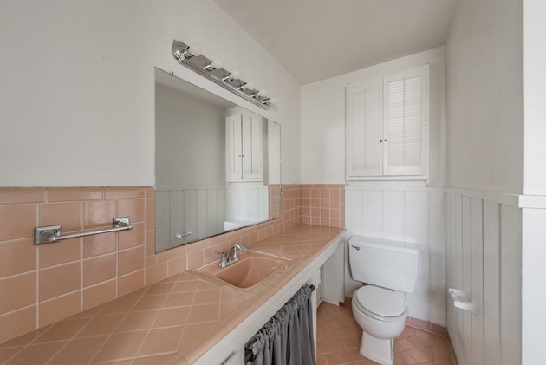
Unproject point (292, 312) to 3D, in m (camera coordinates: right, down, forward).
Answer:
(0.11, 0.70, 1.06)

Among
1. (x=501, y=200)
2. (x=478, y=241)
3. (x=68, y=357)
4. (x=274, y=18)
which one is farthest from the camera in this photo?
(x=274, y=18)

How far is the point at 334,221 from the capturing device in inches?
83.8

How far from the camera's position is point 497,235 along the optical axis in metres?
0.75

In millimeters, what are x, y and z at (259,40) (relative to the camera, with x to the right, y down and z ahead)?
(-109, -1157, 1607)

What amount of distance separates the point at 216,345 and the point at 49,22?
119cm

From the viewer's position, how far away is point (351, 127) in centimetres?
204

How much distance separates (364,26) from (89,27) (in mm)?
1654

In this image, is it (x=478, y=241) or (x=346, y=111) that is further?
(x=346, y=111)

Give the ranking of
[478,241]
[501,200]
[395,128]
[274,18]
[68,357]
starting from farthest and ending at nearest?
[395,128] → [274,18] → [478,241] → [501,200] → [68,357]

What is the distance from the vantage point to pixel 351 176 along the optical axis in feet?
6.67

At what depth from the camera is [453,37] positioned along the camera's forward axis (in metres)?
1.40

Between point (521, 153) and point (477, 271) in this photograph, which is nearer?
point (521, 153)

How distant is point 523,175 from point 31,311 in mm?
1592

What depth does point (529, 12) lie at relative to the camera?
0.61m

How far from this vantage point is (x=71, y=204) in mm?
702

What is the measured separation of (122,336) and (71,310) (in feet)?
0.90

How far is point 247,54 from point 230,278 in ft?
5.32

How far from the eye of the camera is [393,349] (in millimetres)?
1534

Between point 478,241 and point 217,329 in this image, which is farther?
point 478,241

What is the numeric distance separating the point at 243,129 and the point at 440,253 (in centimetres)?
196

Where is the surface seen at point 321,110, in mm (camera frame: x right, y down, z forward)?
(546, -817, 2235)

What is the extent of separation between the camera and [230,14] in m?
1.36
